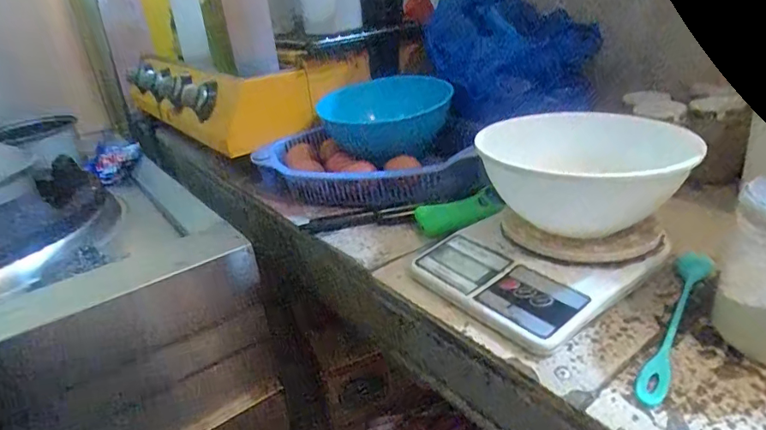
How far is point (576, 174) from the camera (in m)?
0.381
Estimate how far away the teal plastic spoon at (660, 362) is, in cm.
34.9
